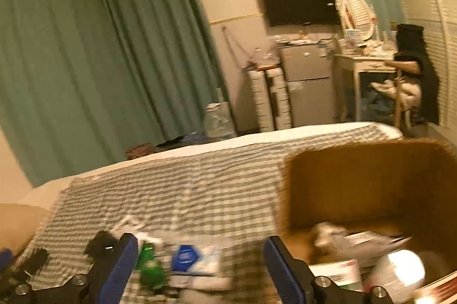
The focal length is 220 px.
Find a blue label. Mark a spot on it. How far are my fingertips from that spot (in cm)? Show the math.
Where the fingertips would meet: pixel (203, 240), depth ≈ 12.9 cm
Blue label: pixel (191, 260), depth ≈ 32.4 cm
Forward = object depth − fingertip depth = 32.4 − 12.9 = 19.5 cm
Right of the fingertips ≈ -1.7 cm
Down from the fingertips ≈ 9.0 cm
Total distance = √(forward² + right² + down²) = √(19.5² + (-1.7)² + 9.0²) = 21.5 cm
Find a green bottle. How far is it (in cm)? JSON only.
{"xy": [151, 266], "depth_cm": 31.5}
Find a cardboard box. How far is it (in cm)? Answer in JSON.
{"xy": [376, 183], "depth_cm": 23.3}
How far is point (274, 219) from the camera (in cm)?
36.8
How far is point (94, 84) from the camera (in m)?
1.452
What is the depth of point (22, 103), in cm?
84.1
